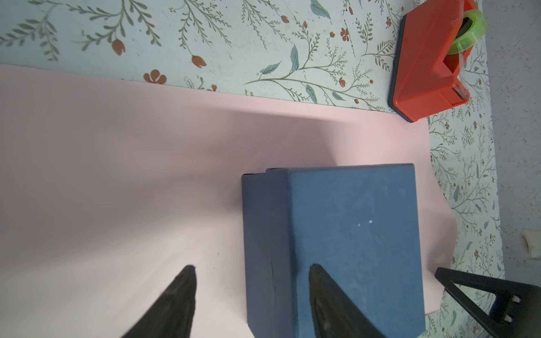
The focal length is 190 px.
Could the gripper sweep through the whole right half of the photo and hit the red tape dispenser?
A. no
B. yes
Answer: B
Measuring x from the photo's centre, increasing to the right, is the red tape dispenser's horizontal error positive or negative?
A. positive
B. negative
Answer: A
